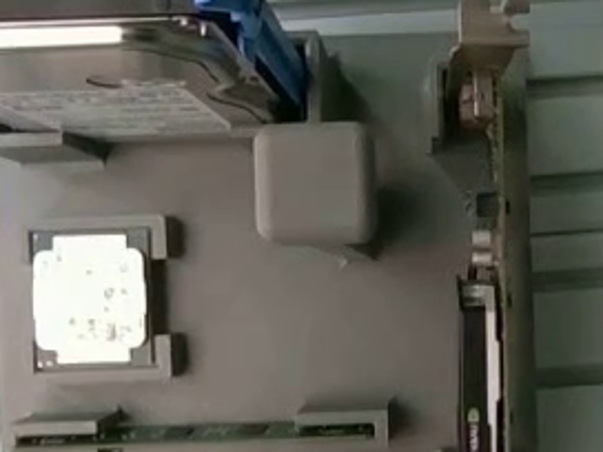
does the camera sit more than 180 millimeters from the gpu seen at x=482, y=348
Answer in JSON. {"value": true}
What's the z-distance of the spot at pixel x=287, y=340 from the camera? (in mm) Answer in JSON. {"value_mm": 359}
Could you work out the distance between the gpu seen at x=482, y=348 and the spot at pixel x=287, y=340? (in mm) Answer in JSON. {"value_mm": 108}
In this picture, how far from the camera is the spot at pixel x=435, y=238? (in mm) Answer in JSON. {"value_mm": 352}
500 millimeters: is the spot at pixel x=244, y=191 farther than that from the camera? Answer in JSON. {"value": false}
